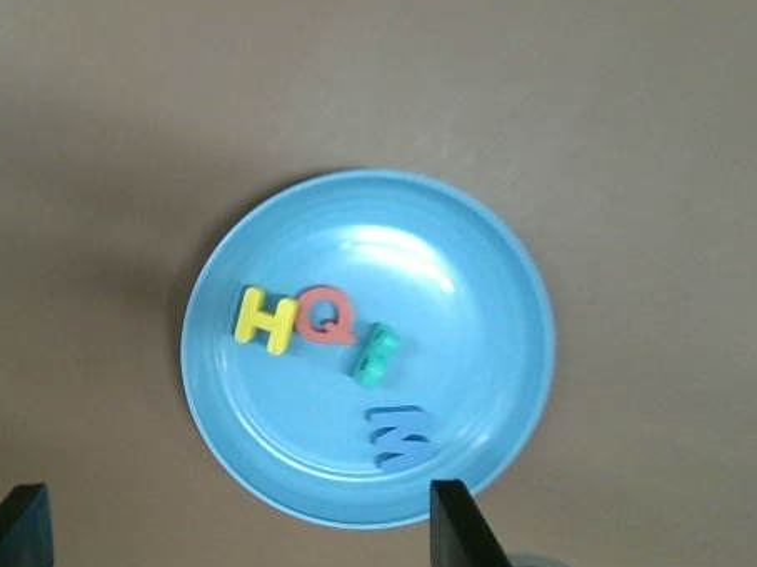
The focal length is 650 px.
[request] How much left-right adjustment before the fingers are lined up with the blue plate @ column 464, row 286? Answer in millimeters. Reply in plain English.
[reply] The left/right gap between the gripper fingers and the blue plate @ column 464, row 286 measures 112 millimeters to the right.
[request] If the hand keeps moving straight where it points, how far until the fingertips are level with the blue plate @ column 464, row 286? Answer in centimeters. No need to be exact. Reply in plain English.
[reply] Along the tool axis, the blue plate @ column 464, row 286 sits beyond the tool tip by 20 centimeters.
